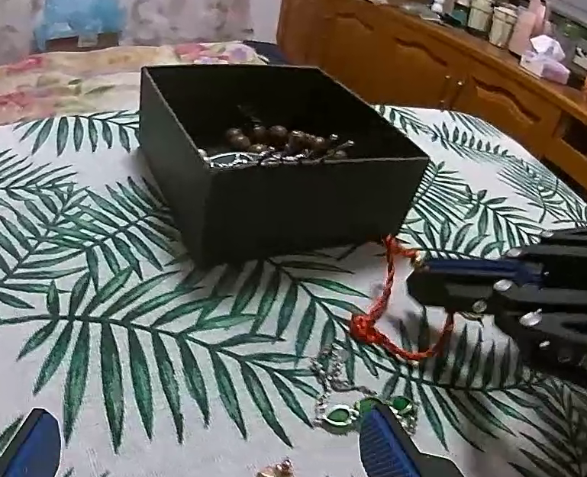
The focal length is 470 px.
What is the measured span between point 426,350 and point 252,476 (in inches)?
4.22

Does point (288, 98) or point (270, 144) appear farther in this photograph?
point (288, 98)

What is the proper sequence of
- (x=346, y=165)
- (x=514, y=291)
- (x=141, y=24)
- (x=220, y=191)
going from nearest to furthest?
1. (x=514, y=291)
2. (x=220, y=191)
3. (x=346, y=165)
4. (x=141, y=24)

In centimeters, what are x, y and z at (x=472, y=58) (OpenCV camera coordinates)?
(59.3, -58.6, 137.1)

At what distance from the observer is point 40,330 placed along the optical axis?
0.567 feet

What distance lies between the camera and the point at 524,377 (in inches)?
8.61

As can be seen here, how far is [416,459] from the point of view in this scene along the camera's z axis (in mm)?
92

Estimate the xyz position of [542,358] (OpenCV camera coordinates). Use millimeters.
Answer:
(90, 39, 146)

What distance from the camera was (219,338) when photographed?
194 mm

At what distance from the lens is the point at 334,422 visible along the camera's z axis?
0.569 feet

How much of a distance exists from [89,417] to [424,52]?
5.417 ft

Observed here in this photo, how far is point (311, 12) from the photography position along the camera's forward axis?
78.97 inches

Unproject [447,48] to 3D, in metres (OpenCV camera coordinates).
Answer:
(0.537, -0.642, 1.440)

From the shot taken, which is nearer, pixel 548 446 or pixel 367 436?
pixel 367 436

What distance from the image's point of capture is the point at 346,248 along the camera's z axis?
262 mm

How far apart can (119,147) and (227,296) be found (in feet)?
0.48

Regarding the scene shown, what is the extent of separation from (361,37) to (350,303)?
178.9 cm

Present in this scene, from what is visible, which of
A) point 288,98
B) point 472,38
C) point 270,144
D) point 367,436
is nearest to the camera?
point 367,436

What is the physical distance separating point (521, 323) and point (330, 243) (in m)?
0.12

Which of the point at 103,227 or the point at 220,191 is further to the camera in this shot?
the point at 103,227

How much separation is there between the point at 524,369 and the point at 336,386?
0.11 meters

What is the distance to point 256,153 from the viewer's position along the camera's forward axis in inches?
10.69

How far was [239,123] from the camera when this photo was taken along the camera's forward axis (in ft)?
1.04
